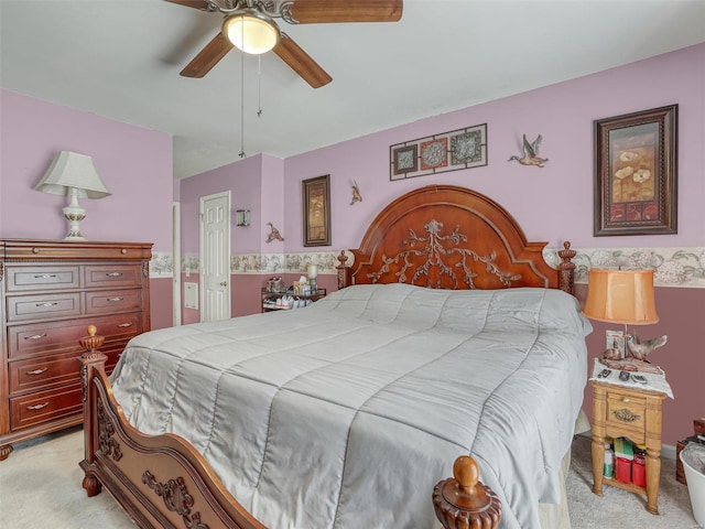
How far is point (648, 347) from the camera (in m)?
1.994
